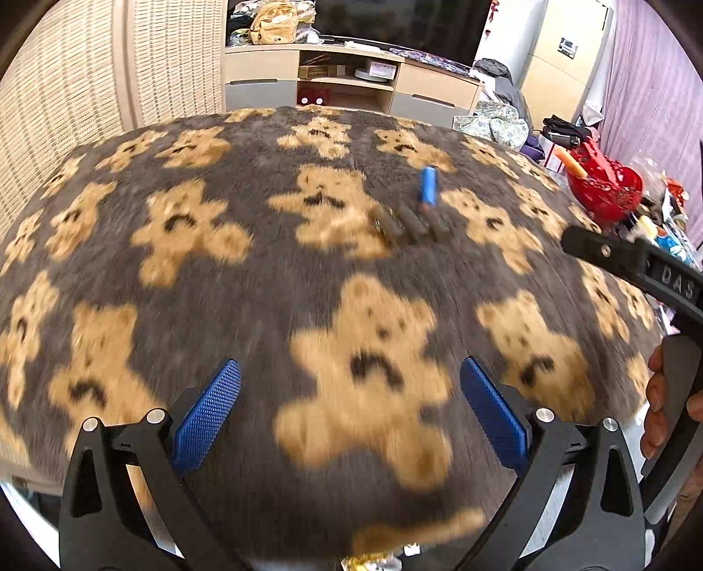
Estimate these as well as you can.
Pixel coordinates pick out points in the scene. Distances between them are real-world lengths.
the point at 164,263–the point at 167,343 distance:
67 mm.
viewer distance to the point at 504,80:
1209 mm.
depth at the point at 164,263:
166 mm.
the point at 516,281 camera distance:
210 mm.
